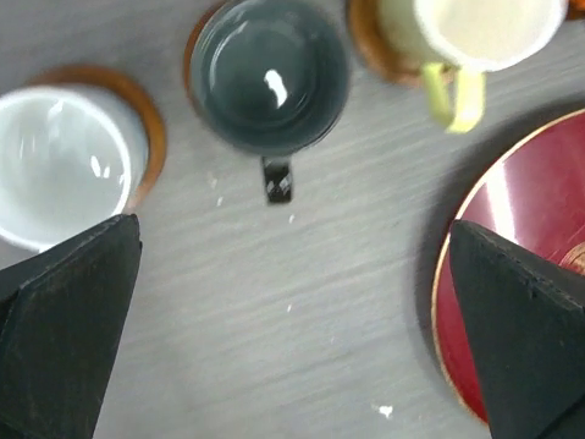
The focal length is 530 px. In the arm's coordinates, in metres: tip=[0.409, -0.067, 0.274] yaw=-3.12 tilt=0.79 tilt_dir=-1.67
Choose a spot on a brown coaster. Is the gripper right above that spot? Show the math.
Brown coaster: pixel (98, 76)
Where the gripper would land: (262, 164)
Gap right in the picture ≈ -0.111 m
Gap up in the picture ≈ 0.056 m
Picture right, in the arm's axes = (cos(yaw), sin(yaw)) = (cos(-3.12), sin(-3.12)) = (-1.000, -0.022)
Picture up, in the arm's axes = (-sin(yaw), cos(yaw)) = (0.022, -1.000)
Move = gap right · picture right + gap up · picture up = -0.111 · (-1.000, -0.022) + 0.056 · (0.022, -1.000) = (0.112, -0.054) m
Goal = tip + move = (0.409, -0.067) + (0.112, -0.054) = (0.521, -0.121) m
Length of the move = √(0.112² + (-0.054)²) = 0.124 m
Lined up (within 0.02 m)? 0.124 ≥ 0.02, so no
